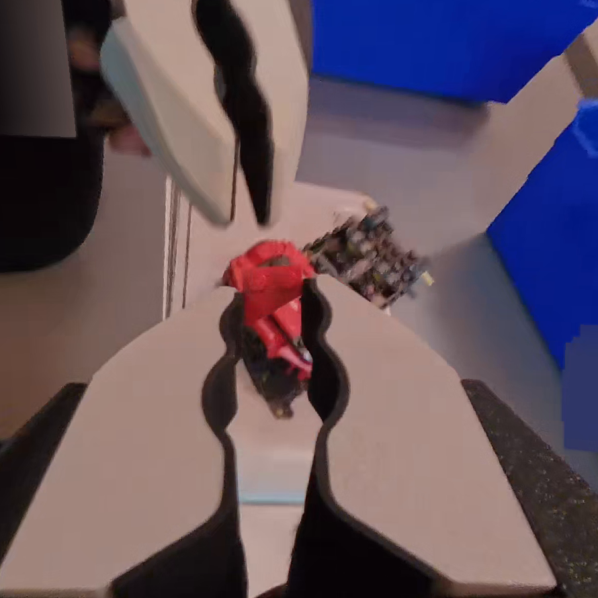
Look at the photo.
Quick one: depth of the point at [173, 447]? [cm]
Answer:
8.0 centimetres.
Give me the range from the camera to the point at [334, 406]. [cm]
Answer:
9.0 centimetres.
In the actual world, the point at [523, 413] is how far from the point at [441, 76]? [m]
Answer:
0.248 metres.
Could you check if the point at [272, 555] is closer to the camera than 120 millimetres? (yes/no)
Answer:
No.
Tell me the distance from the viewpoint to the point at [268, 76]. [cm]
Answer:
16.7 centimetres.
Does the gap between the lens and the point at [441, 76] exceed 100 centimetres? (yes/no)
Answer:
No.
